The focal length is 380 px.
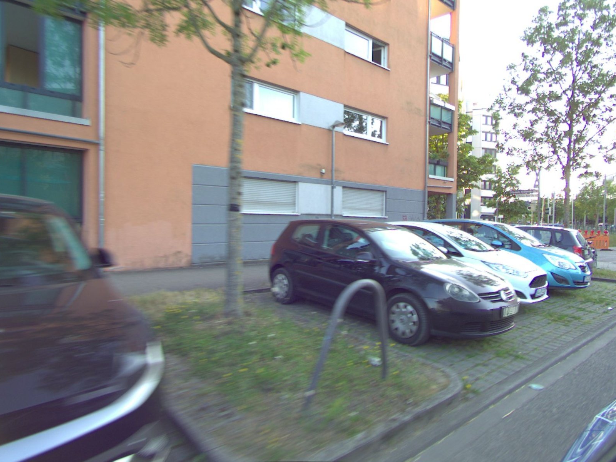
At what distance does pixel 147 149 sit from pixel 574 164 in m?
13.1

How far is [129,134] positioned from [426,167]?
1230 centimetres

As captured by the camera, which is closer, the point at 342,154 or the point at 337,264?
the point at 337,264

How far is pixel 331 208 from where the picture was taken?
13.1 metres

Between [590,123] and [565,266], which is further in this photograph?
[590,123]

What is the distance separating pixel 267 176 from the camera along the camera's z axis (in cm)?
1141

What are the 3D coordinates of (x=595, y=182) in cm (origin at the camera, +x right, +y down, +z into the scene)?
(2489, -406, 3357)

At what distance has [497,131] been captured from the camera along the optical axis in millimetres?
15186

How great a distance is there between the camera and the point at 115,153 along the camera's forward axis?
865cm

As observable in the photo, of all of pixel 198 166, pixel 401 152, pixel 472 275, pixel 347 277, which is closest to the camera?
pixel 472 275

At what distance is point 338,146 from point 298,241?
7570 millimetres

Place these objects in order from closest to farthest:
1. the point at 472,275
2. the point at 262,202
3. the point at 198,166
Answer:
the point at 472,275 < the point at 198,166 < the point at 262,202

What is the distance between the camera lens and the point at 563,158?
1392 cm

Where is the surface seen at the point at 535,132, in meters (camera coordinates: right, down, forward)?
(8.97, -3.74, 15.19)

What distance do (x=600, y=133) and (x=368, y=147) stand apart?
22.7 feet

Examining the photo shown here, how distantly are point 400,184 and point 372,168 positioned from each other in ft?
6.10

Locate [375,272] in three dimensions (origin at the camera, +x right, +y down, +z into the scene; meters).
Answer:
(0.90, 0.53, 5.12)

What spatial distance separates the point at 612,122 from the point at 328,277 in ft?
36.2

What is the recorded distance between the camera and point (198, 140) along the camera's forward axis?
1000 centimetres

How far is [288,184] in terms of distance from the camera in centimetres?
1209

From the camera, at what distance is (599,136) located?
10.9 meters

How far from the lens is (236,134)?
4538 mm
